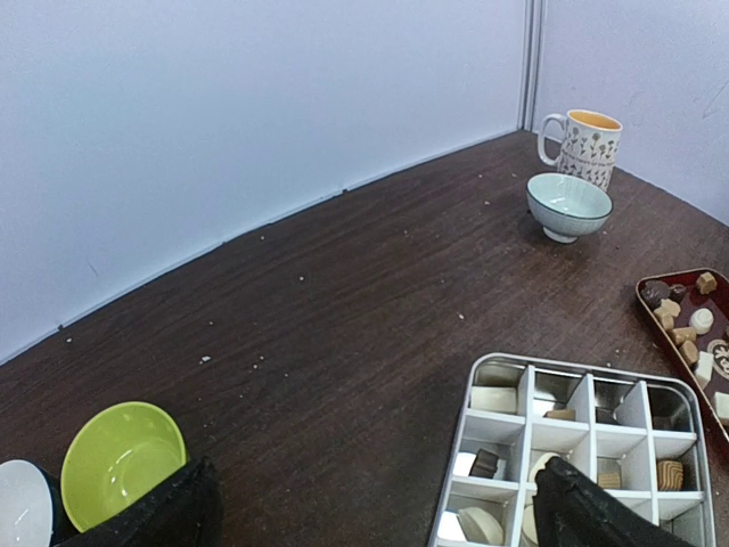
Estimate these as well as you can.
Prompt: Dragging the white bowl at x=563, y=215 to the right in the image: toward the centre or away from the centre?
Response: away from the centre

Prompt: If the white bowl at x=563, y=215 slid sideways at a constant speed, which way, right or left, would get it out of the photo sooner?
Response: right

